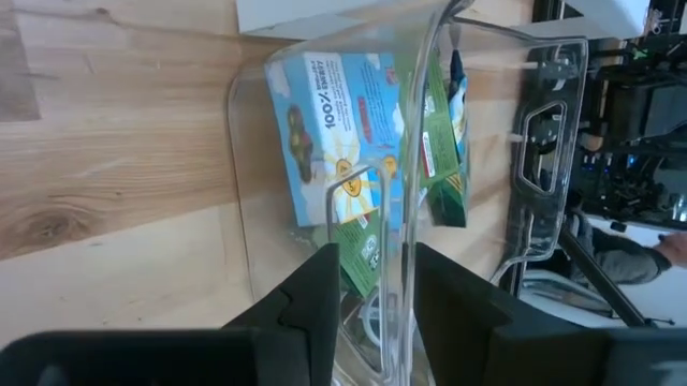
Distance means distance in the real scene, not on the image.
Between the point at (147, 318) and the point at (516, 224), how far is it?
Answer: 0.579 m
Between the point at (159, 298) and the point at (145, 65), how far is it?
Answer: 0.098 m
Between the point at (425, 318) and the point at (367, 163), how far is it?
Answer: 0.074 m
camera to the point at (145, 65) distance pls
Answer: 0.133 m
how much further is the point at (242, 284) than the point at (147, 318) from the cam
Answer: 0.035 m
